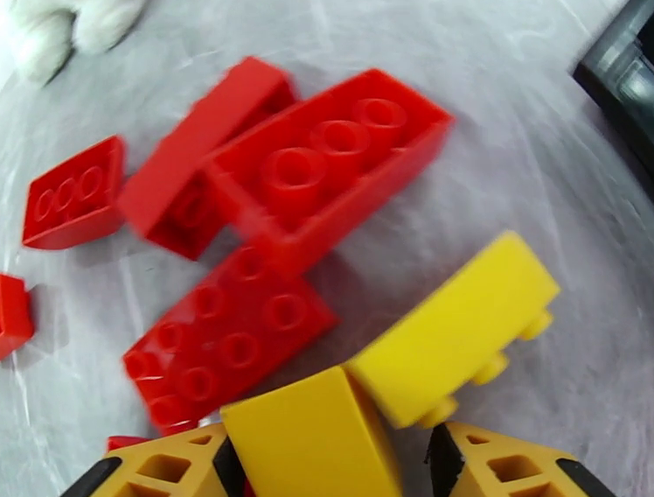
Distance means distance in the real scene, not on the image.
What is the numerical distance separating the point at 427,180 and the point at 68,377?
16.7 cm

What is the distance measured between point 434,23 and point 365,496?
171mm

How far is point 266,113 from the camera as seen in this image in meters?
0.102

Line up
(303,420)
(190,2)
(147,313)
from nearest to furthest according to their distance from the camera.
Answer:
(303,420) < (147,313) < (190,2)

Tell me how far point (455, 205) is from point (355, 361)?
0.063m

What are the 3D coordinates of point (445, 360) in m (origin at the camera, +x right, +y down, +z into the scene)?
(0.025, 0.024, 0.074)

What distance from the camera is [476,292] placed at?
0.076m

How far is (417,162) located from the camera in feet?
0.330

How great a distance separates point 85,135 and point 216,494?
0.179 metres

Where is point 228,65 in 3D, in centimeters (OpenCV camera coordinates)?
(-4.4, -8.1, 14.5)

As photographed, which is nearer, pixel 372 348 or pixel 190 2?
pixel 372 348

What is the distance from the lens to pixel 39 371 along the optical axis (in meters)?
0.127

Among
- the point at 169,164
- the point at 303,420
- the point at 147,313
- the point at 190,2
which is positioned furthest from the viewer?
the point at 190,2

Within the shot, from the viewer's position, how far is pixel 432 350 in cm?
7.5

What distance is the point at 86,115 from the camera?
0.158 metres

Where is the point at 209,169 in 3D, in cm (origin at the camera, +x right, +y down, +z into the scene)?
(-2.7, -1.8, 8.1)

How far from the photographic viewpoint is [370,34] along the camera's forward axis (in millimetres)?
136

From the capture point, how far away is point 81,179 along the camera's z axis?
11.7 centimetres

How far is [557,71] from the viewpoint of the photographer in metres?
0.118

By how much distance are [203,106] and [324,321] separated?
0.072 meters

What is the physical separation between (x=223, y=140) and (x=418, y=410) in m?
0.084

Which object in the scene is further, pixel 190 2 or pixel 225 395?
pixel 190 2

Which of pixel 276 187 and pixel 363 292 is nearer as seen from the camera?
pixel 276 187
